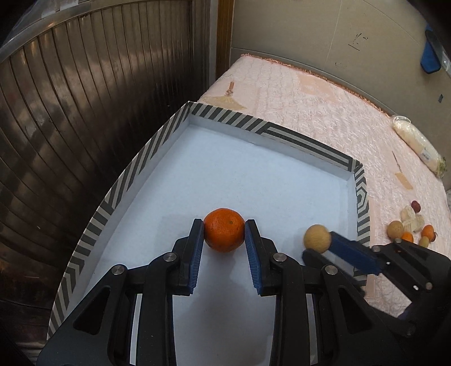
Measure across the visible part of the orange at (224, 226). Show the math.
Physical size ~ 3.3 cm
Edge pixels: (224, 208), (224, 252)
Size in pixels = 252 - 208 = 44 px
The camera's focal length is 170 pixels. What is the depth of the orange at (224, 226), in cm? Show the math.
Depth = focal length * physical size / size in pixels = 170 * 3.3 / 44 = 12.8 cm
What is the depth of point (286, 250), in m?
0.138
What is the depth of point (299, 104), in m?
0.279
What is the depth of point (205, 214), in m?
0.154
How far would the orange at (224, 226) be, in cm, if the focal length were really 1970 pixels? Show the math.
Depth = focal length * physical size / size in pixels = 1970 * 3.3 / 44 = 147.8 cm
